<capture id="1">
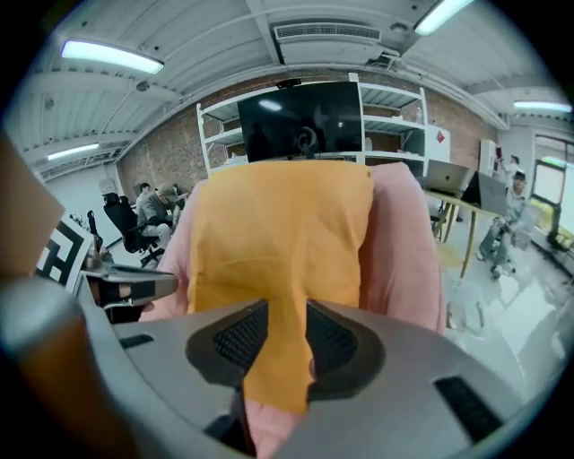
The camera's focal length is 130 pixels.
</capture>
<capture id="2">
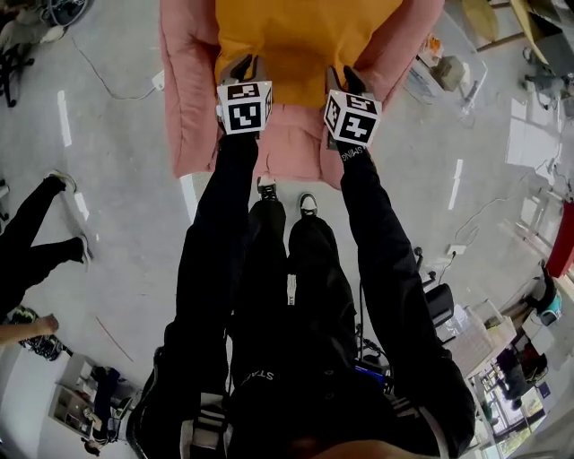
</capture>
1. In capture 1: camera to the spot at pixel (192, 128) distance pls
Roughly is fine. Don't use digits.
one hundred eighty-one centimetres
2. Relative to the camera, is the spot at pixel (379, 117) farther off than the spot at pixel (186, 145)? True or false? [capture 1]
false
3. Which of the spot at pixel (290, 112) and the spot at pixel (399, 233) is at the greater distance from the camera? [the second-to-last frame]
the spot at pixel (290, 112)
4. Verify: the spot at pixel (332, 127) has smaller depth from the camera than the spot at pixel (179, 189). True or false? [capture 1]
true
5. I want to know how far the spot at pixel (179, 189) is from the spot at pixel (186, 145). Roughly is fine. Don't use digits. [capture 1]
ninety-three centimetres
